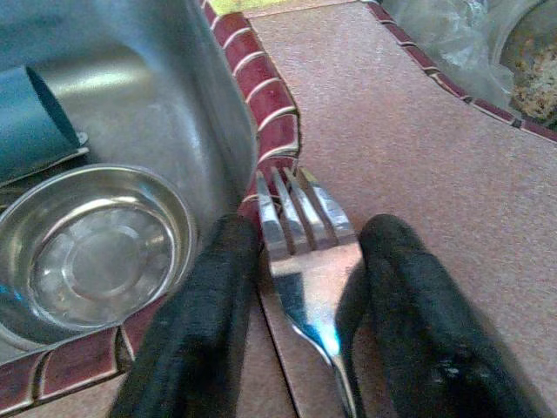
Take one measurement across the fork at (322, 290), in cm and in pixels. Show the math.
True size ≈ 2.1 cm
Endpoints: (280, 299), (362, 283)
Apparent size = √((362 − 280)² + (299 − 283)²) = 84 px
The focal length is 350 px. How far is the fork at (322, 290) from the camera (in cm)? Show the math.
Distance from the camera = focal length × true size / apparent size = 350 × 2.1 / 84 = 8.8 cm
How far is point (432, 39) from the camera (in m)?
0.35
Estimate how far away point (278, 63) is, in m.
0.15
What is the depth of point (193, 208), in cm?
28.5
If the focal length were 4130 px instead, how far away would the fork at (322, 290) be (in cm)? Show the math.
Distance from the camera = focal length × true size / apparent size = 4130 × 2.1 / 84 = 103.2 cm
